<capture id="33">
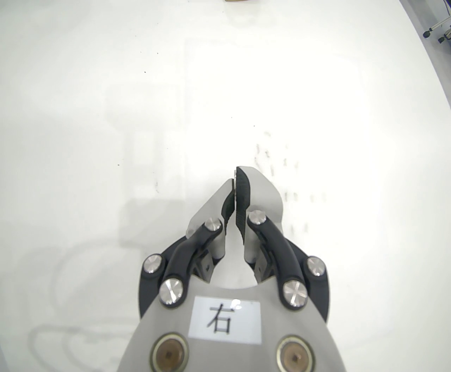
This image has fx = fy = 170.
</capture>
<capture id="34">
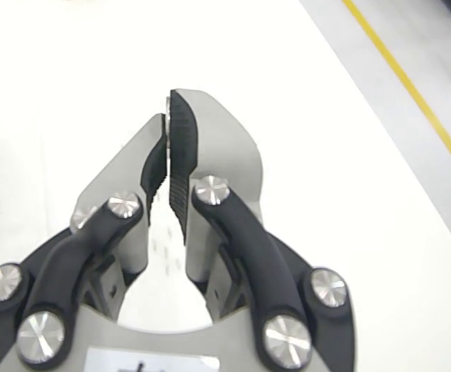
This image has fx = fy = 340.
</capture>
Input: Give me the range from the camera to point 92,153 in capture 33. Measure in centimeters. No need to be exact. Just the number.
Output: 13
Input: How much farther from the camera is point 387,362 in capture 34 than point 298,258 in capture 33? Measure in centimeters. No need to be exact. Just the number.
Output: 26
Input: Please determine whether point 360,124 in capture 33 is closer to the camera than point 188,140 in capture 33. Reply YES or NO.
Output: NO
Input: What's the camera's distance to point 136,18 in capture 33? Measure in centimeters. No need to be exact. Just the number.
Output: 15
